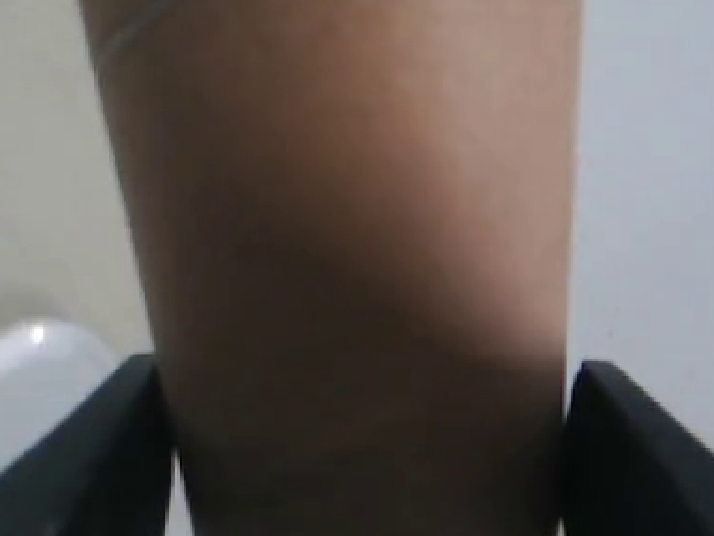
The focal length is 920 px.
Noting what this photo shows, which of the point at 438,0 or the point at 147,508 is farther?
the point at 147,508

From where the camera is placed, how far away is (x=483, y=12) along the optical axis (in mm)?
75

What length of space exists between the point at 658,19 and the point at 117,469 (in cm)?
43.8

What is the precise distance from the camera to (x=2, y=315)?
0.498m

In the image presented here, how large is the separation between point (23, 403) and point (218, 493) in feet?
1.295

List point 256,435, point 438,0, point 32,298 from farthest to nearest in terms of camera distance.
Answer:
1. point 32,298
2. point 256,435
3. point 438,0

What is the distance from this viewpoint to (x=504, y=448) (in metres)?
0.101

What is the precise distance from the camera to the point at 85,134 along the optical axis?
609mm

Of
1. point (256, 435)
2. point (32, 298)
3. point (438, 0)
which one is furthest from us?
point (32, 298)

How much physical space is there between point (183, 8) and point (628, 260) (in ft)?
1.606

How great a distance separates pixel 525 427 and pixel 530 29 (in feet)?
0.148

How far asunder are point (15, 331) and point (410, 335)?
0.441 m

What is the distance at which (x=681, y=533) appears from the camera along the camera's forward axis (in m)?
0.083

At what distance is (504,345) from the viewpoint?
0.309 feet

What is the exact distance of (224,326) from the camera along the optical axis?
3.56 inches

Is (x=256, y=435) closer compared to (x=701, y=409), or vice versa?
(x=256, y=435)

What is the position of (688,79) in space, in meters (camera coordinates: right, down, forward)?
(0.171, -0.097, 0.469)

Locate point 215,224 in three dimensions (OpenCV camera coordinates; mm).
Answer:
(-13, -4, 84)

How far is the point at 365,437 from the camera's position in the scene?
0.094 m

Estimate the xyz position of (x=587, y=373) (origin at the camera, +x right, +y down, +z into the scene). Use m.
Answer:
(0.028, 0.013, 0.113)

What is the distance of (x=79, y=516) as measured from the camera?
3.27 inches

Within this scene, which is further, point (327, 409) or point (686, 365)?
point (686, 365)

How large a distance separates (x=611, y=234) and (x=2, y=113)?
0.384 m
